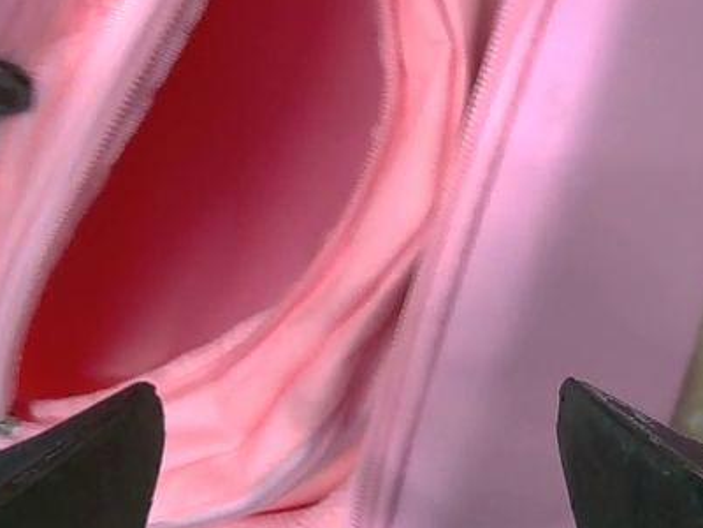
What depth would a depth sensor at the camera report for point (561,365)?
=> 17.5 cm
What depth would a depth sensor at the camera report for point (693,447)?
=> 10.0 cm
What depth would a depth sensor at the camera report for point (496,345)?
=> 16.8 cm
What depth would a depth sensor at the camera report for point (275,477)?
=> 22.3 cm
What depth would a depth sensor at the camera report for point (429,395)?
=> 17.2 cm
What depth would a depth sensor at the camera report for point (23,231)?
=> 17.5 cm
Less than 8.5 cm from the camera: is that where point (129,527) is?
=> No
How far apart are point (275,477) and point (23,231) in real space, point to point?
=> 10.8 cm
